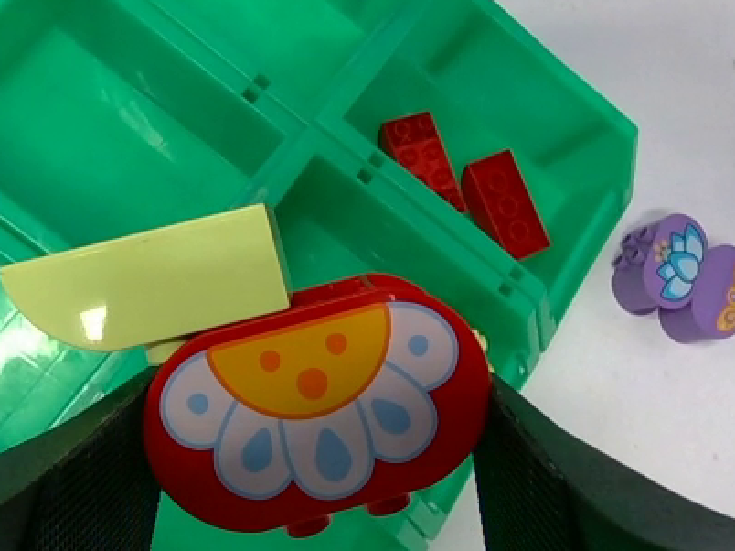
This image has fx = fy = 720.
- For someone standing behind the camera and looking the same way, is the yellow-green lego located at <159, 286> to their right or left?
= left
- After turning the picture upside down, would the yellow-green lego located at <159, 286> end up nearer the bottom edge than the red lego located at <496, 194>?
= no
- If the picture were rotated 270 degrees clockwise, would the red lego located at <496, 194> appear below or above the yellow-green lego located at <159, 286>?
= above
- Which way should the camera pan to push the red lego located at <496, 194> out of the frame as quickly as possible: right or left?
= left
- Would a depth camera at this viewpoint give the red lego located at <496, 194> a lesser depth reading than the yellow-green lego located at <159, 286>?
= no
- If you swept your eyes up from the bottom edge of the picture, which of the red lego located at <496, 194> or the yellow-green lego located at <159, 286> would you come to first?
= the yellow-green lego
